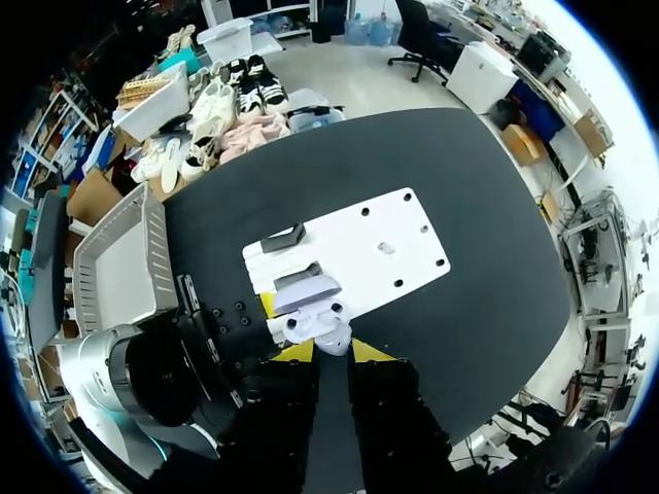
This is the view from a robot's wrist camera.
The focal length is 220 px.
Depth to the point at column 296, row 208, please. 0.343 meters.
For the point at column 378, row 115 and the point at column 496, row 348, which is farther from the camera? The point at column 378, row 115.
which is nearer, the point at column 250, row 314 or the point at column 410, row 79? The point at column 250, row 314.
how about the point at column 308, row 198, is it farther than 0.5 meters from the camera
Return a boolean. False
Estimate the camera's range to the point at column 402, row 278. 0.315 meters.
